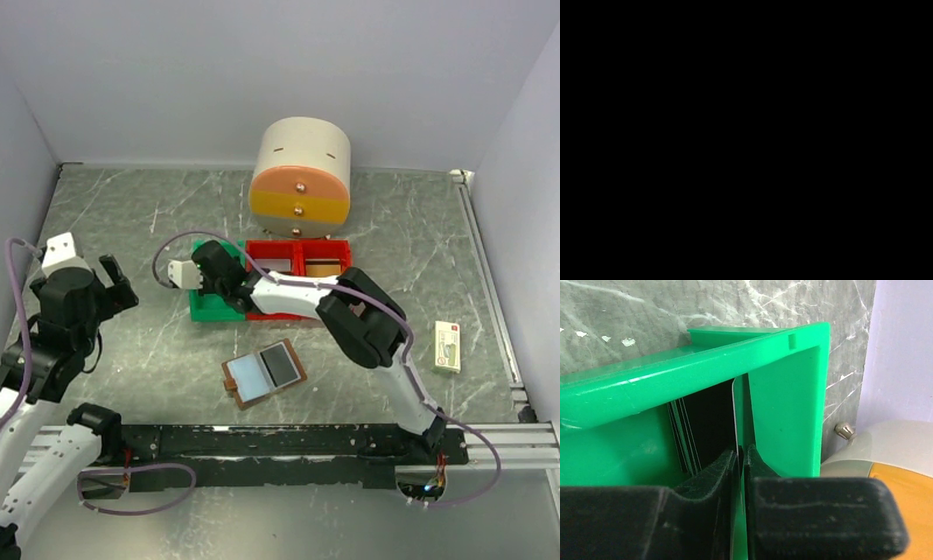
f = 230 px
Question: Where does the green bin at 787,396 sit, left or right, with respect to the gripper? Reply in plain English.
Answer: For the green bin at 787,396, it's right.

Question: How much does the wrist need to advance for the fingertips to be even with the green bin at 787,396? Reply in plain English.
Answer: Looks like 0.021 m.

